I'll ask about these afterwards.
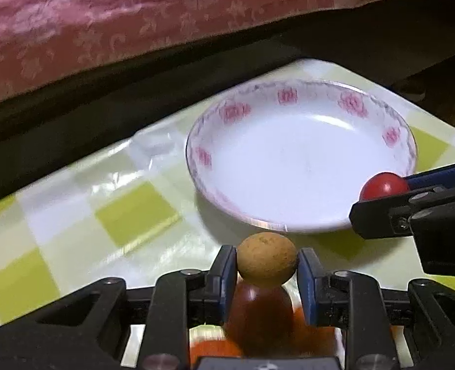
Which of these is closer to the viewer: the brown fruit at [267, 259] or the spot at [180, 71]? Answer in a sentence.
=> Of the spot at [180, 71] and the brown fruit at [267, 259], the one nearer the lens is the brown fruit at [267, 259].
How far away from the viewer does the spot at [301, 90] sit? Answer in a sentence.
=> Seen from the camera, the spot at [301, 90] lies at a depth of 33.9 cm.
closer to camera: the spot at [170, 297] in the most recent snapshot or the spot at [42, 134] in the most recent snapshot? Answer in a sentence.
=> Of the spot at [170, 297] in the most recent snapshot and the spot at [42, 134] in the most recent snapshot, the shallower in depth is the spot at [170, 297] in the most recent snapshot.
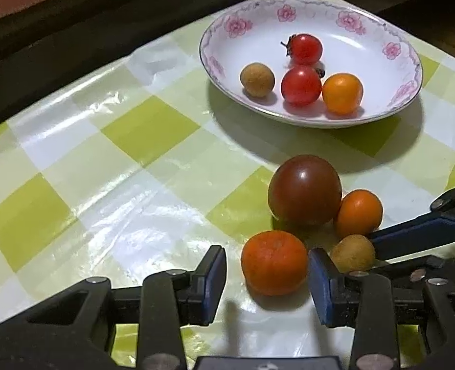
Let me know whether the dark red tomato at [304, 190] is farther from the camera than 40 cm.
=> Nope
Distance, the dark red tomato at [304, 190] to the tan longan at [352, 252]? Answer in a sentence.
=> The actual distance between the dark red tomato at [304, 190] and the tan longan at [352, 252] is close to 4.1 cm.
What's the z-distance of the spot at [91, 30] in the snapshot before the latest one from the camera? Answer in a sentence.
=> The spot at [91, 30] in the snapshot before the latest one lies at roughly 29.2 cm from the camera.
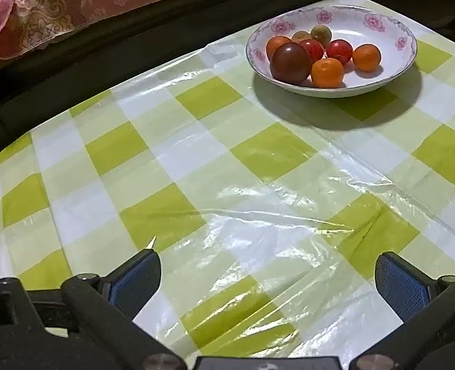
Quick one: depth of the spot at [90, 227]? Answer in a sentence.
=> From the lens, the spot at [90, 227] is about 28.9 cm away.
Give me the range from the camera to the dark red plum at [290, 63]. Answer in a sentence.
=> The distance from the camera to the dark red plum at [290, 63] is 32.4 cm.
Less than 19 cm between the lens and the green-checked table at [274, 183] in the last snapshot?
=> Nope
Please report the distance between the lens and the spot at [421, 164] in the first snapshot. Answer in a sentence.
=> From the lens, the spot at [421, 164] in the first snapshot is about 28.5 cm away.
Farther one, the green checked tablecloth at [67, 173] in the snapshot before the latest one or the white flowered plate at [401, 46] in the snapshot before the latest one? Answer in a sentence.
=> From the camera's viewpoint, the farther of the green checked tablecloth at [67, 173] in the snapshot before the latest one and the white flowered plate at [401, 46] in the snapshot before the latest one is the white flowered plate.
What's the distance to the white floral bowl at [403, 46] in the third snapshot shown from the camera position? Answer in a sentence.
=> The camera sees the white floral bowl at [403, 46] in the third snapshot shown at a depth of 33.4 cm.
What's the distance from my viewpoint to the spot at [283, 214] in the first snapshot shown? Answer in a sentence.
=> Looking through the camera, the spot at [283, 214] in the first snapshot shown is about 26.0 cm away.
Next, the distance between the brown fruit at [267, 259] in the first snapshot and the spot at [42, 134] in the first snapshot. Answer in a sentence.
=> The Euclidean distance from the brown fruit at [267, 259] in the first snapshot to the spot at [42, 134] in the first snapshot measures 25.9 cm.
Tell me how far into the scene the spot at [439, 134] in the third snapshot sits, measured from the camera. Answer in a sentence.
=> Measured from the camera, the spot at [439, 134] in the third snapshot is 28.0 cm away.
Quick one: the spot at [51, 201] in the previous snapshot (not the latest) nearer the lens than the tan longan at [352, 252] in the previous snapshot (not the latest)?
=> Nope
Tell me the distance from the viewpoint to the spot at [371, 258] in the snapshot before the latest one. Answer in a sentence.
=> The camera is separated from the spot at [371, 258] in the snapshot before the latest one by 17.8 cm.
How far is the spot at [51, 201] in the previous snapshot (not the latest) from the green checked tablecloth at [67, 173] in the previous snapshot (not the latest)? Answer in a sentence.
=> Taking depth into account, the spot at [51, 201] in the previous snapshot (not the latest) and the green checked tablecloth at [67, 173] in the previous snapshot (not the latest) are 2.5 cm apart.
